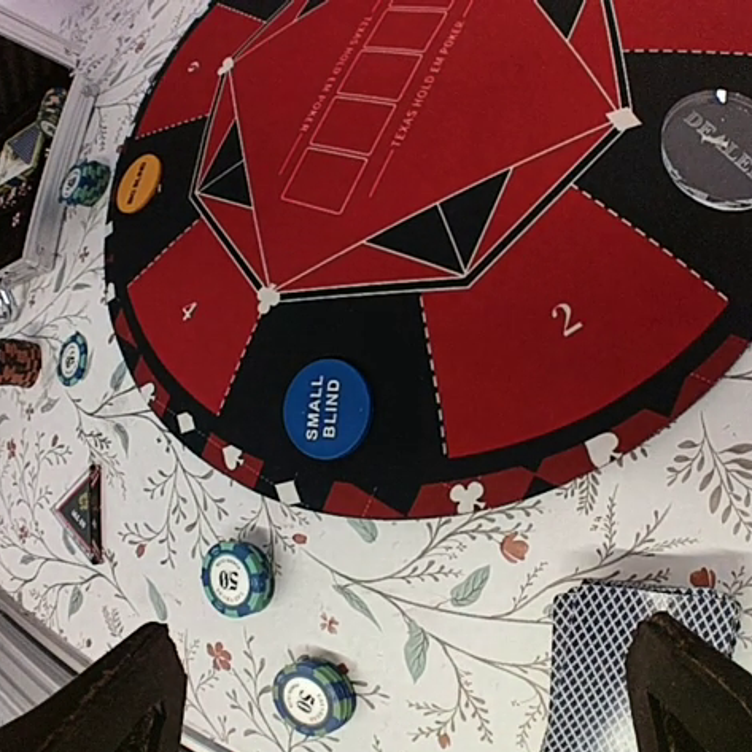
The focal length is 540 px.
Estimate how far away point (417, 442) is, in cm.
23.9
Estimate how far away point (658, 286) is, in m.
0.206
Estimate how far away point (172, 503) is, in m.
0.298
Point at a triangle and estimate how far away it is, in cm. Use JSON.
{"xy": [468, 210], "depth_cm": 24.7}
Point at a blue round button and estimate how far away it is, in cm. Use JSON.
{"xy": [326, 406], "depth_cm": 25.6}
